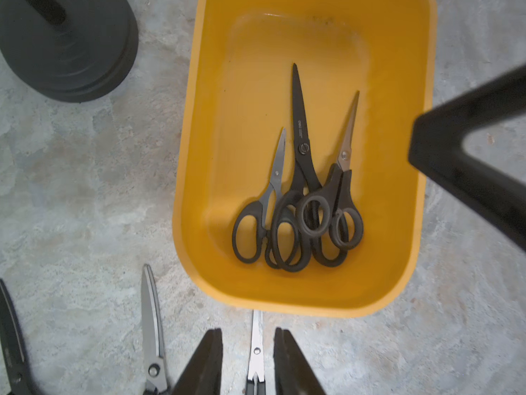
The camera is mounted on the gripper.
**Relative to the gripper, how far over to the left or right is the black round stand near (66, 30)?**
Left 14.8 centimeters

**In the camera on the hand, the grey-bladed scissors near (156, 354) is how much up or down from the gripper center line?**
Down 11.1 centimeters

**Along the gripper's pointing direction, how far is the fingertip plane from the grey-bladed scissors near (156, 354)?**
6.0 centimeters

**Is it a move to the right to line the TCP up with the grey-bladed scissors near (156, 354)?**
No

**How far should I advance the hand so its fingertips are level with the black round stand near (66, 30)?**
16.2 centimeters

